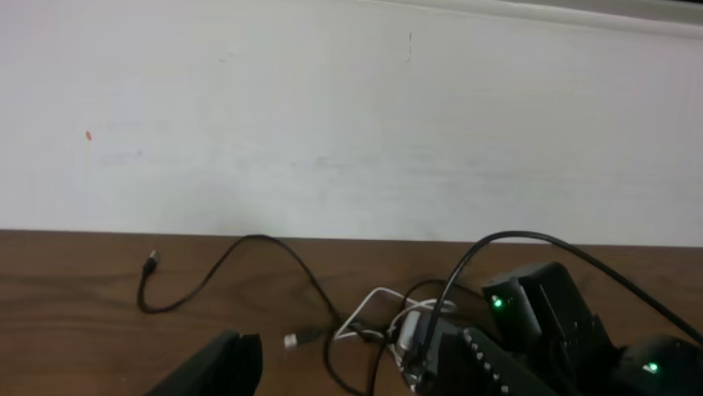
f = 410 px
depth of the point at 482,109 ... 50.7cm
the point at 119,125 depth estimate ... 47.8cm
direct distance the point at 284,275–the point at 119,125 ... 28.3cm
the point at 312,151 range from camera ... 52.8cm
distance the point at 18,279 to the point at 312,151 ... 41.5cm
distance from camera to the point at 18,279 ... 51.6cm
